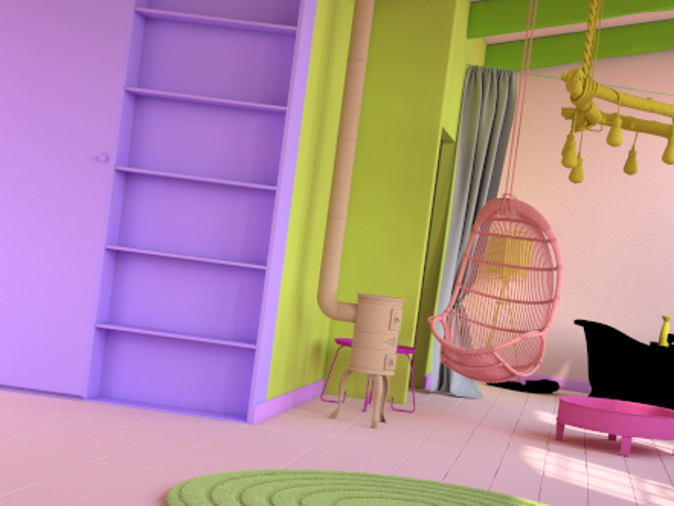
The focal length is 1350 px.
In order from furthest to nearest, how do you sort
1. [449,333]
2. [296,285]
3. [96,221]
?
[449,333] > [296,285] > [96,221]

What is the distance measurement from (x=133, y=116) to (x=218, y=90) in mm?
544

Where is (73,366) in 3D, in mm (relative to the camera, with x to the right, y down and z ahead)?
(-1543, 677, 8220)

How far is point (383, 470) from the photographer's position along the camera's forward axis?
22.7ft

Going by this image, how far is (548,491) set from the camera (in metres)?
6.83

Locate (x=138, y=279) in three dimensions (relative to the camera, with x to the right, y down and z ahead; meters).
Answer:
(-1.20, 0.17, 8.42)

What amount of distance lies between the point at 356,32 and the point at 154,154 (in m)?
1.50

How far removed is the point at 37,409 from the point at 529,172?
6.76 metres

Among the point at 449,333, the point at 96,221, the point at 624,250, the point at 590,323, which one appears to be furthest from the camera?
the point at 624,250

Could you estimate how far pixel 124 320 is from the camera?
27.7 ft

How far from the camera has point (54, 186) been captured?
8.26m

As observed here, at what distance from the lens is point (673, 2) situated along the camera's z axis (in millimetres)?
10822

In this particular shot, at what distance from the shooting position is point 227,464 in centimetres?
657

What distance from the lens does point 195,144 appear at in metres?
8.38

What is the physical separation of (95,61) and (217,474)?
3.22 m

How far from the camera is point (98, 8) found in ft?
27.0

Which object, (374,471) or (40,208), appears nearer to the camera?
(374,471)

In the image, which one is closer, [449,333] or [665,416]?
[665,416]

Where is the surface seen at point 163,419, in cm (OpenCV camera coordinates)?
(-97, 95, 782)

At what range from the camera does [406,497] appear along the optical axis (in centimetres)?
590

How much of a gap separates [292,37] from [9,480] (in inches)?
143

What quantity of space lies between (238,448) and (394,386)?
10.4ft
